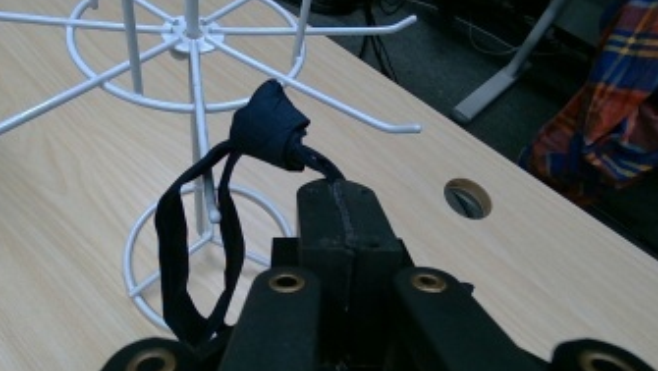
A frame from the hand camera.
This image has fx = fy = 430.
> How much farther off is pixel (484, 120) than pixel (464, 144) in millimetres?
1031 mm.
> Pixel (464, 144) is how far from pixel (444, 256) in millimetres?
149 mm.
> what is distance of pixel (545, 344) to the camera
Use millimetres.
363 mm.
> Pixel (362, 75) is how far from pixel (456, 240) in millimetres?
226 mm.
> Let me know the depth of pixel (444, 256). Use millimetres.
390 mm.
